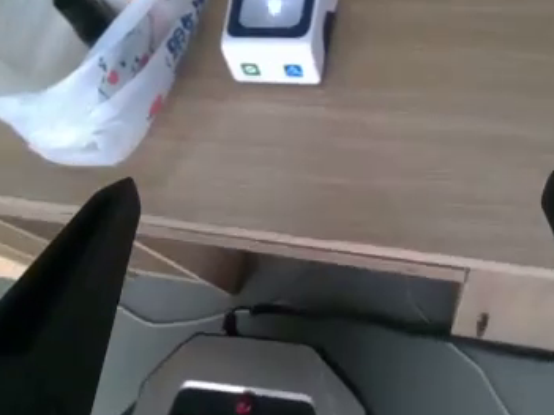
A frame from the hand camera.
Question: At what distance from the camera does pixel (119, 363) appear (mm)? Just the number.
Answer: 1189

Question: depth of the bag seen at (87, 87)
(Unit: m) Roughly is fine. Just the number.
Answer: 0.49

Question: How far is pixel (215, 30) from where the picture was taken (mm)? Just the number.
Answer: 571

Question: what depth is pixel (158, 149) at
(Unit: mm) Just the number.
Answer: 530

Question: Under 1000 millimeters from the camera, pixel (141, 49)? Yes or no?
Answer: yes

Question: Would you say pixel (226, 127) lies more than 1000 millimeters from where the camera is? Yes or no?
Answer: no

